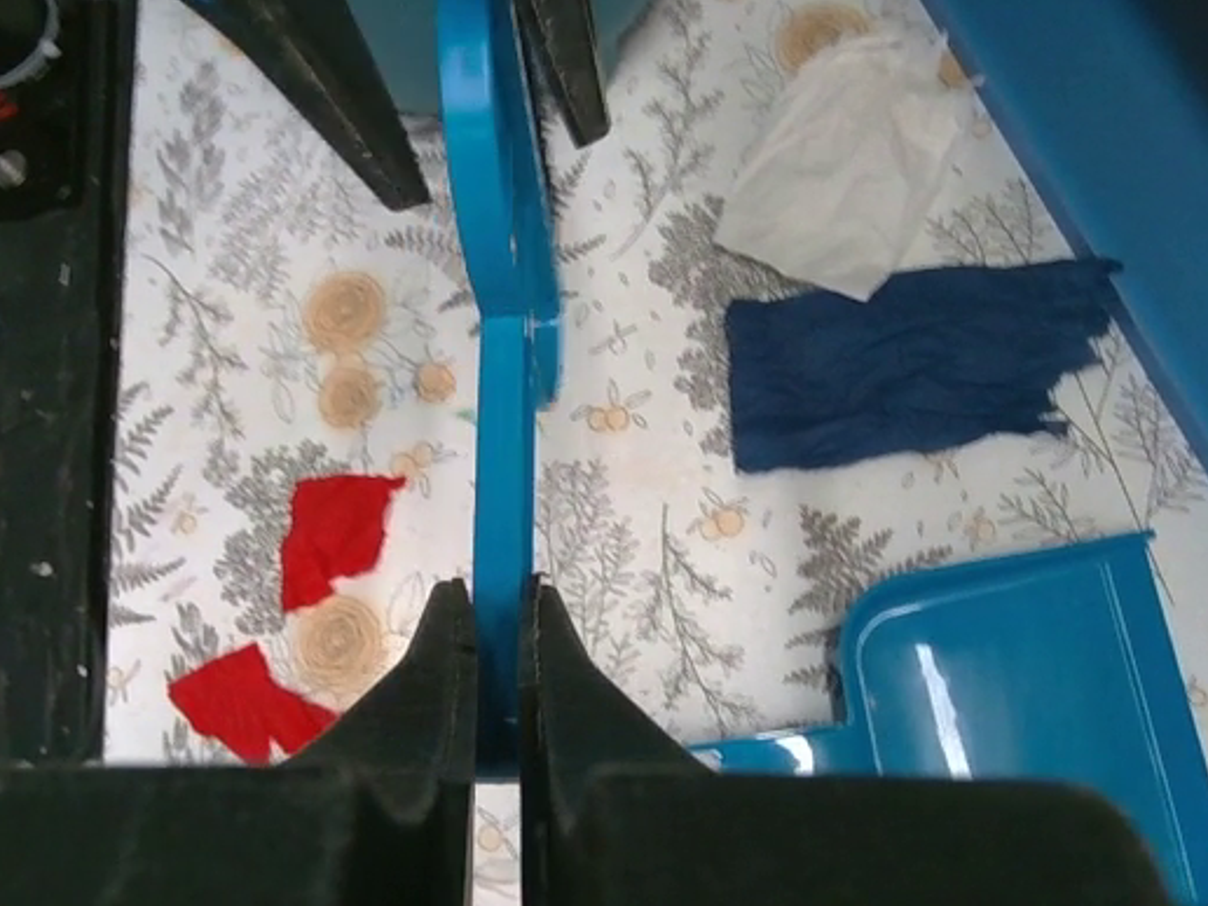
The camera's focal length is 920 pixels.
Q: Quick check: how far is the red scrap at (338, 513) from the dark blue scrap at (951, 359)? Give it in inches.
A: 9.7 in
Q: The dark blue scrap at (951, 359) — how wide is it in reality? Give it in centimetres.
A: 7.0 cm
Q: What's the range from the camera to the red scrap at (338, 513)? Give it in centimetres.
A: 38.8 cm
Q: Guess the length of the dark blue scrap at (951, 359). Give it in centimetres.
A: 13.0 cm
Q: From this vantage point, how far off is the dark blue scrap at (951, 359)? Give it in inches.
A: 13.2 in
